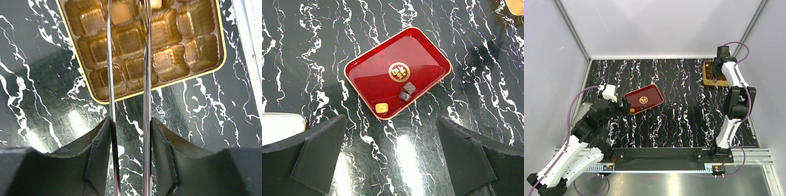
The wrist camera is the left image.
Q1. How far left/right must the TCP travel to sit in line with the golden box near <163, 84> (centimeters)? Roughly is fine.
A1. right by 4

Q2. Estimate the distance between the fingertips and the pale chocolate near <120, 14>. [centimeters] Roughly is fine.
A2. 15

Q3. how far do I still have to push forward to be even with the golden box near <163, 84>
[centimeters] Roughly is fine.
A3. 7

